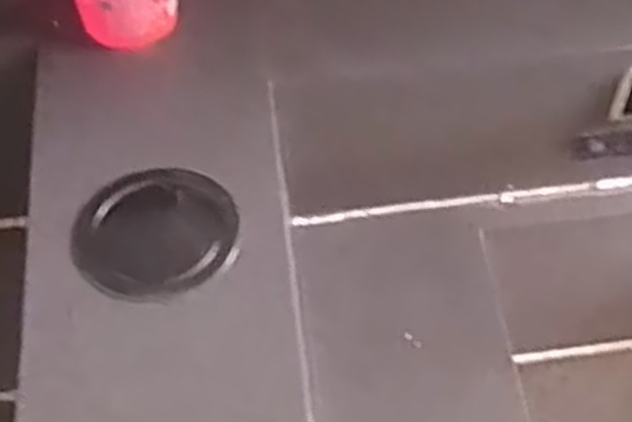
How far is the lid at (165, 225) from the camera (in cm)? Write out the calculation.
Edge pixels: (70, 234), (239, 234)
Physical size: about 13.3 cm
Size in the image = 239 - 70 = 169 px
Focal length: about 920 px
Depth = focal length * physical size / size in the image = 920 * 13.3 / 169 = 72.4 cm
